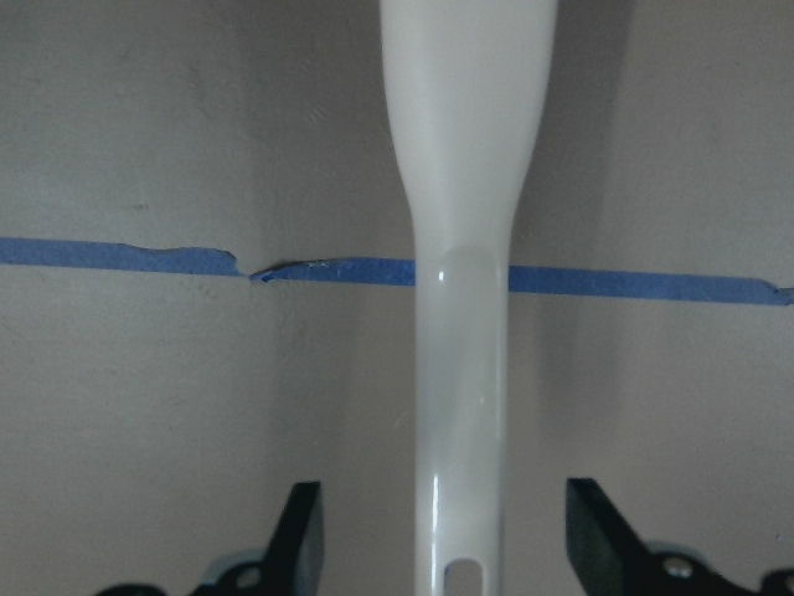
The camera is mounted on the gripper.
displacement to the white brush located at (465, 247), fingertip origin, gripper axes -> 0.008 m right; 0.072 m up; 0.021 m forward
